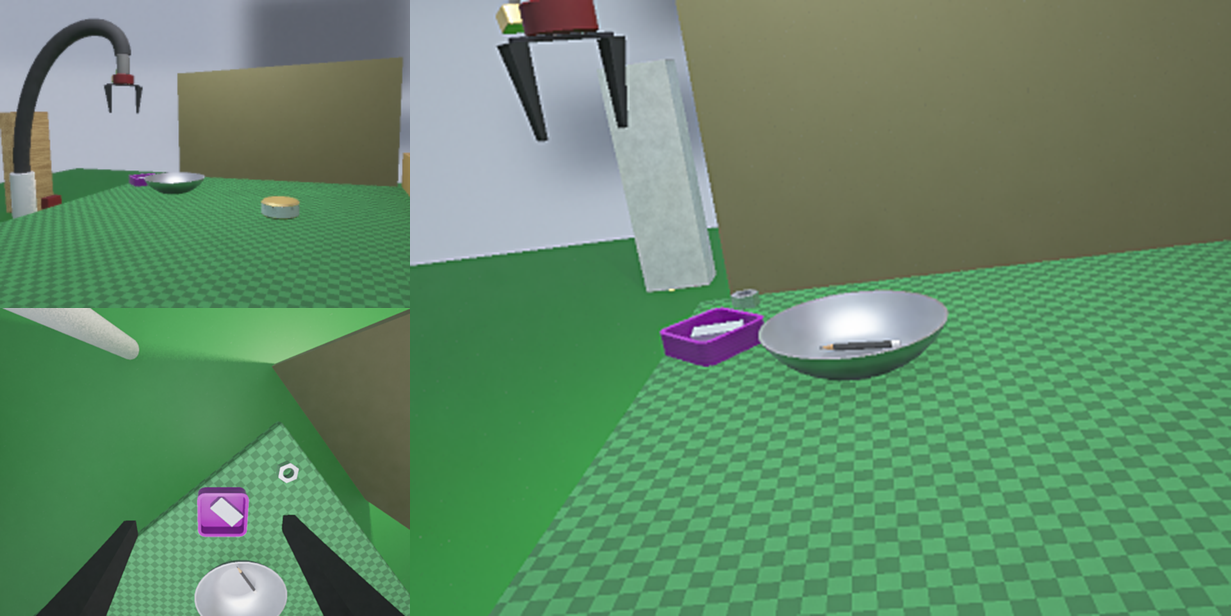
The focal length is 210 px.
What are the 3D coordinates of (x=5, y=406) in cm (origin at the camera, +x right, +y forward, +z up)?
(-99.1, 106.4, 27.5)

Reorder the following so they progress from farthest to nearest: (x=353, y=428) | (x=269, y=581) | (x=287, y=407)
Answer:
(x=287, y=407)
(x=353, y=428)
(x=269, y=581)

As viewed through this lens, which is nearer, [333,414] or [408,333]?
[408,333]

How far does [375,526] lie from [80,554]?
1797mm

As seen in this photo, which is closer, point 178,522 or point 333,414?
point 178,522

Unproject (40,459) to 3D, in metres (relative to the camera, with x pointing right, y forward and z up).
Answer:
(-0.881, 1.149, 0.015)

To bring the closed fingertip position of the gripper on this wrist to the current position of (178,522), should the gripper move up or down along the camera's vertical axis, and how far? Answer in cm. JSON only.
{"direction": "down", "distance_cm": 7.9}

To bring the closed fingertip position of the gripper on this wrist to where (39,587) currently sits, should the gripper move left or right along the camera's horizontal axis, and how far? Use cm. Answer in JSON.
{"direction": "left", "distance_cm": 110.4}

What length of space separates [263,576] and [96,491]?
1.047 metres

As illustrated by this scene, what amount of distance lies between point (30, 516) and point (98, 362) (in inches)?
38.53

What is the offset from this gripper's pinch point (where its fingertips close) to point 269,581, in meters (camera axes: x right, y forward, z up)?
(0.136, 0.315, -0.212)

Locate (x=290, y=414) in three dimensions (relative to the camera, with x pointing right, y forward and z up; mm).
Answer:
(426, 1067, 235)

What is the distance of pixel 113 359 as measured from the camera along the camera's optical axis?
996mm

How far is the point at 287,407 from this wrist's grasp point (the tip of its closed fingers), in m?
1.046

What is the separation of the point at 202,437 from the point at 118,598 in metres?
0.776

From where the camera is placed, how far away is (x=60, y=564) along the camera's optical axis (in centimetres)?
136.8

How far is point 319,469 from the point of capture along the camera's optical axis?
115.5 cm

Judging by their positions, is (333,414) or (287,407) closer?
(333,414)

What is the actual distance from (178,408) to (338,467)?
904mm

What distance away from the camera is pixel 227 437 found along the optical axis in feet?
3.628

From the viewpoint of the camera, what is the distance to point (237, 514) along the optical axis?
0.404m

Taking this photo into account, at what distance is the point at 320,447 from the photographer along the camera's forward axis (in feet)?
3.669

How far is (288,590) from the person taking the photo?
48.6cm

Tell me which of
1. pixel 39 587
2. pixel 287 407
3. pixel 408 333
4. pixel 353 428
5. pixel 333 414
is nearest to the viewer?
pixel 408 333

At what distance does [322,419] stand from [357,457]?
0.204 metres

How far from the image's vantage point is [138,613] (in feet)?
1.676

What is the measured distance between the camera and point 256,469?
395 millimetres
